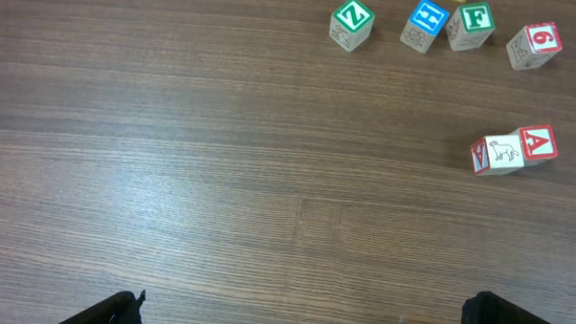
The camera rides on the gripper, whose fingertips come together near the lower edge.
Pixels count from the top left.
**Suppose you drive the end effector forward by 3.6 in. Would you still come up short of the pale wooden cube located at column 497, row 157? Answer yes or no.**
yes

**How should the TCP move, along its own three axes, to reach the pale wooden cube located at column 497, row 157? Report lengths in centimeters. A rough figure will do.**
right 16 cm, down 3 cm and forward 20 cm

